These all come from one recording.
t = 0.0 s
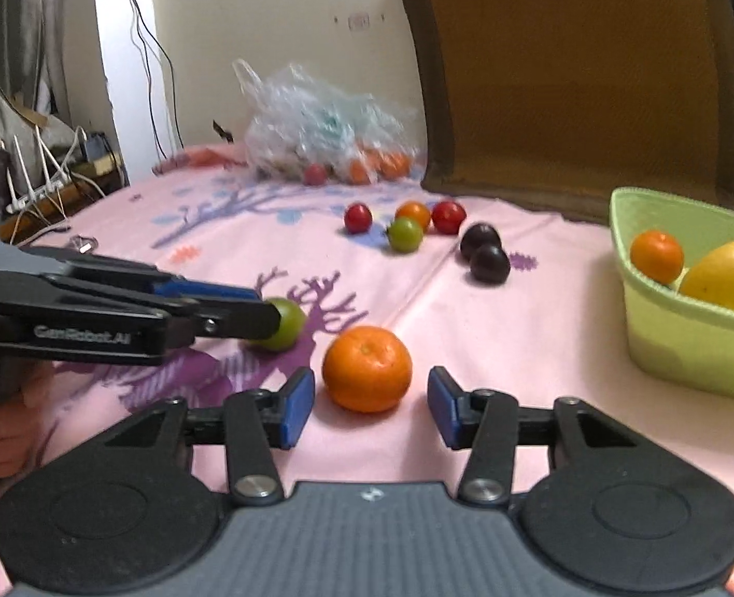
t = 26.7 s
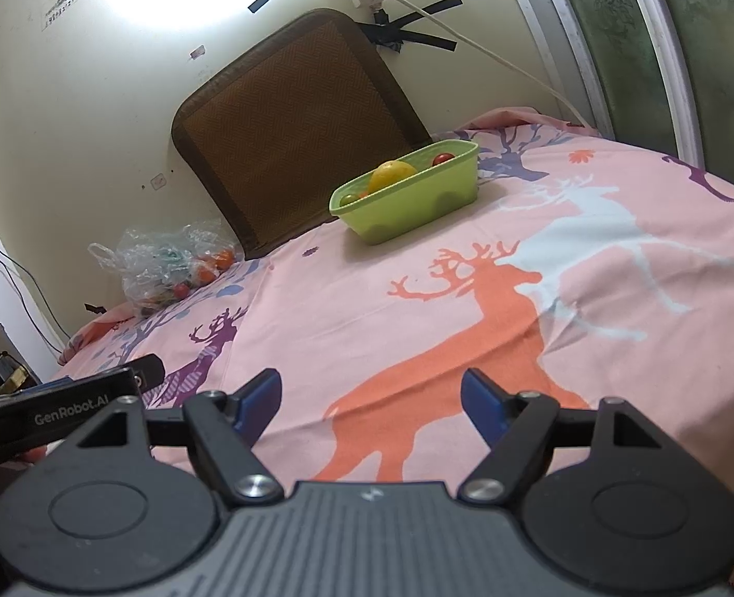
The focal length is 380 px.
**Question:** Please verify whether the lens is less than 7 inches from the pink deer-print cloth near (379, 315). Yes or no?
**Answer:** No.

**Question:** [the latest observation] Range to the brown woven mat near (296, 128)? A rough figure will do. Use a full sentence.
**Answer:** Relative to the camera, the brown woven mat near (296, 128) sits at a depth of 24 inches.

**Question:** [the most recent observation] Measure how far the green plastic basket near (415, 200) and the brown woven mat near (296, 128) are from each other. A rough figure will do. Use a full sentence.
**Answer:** A straight line from the green plastic basket near (415, 200) to the brown woven mat near (296, 128) would be 14 inches long.

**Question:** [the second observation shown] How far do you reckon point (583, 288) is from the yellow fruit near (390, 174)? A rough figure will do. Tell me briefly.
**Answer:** Straight-line distance, point (583, 288) to the yellow fruit near (390, 174): 10 inches.

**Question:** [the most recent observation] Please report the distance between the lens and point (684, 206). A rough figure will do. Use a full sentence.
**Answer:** Seen from the camera, point (684, 206) lies at a depth of 8 inches.

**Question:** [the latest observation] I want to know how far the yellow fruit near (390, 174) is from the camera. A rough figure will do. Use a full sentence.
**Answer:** Measured from the camera, the yellow fruit near (390, 174) is 16 inches away.

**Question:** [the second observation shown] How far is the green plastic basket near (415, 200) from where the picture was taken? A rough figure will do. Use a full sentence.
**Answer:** The range from the camera to the green plastic basket near (415, 200) is 15 inches.

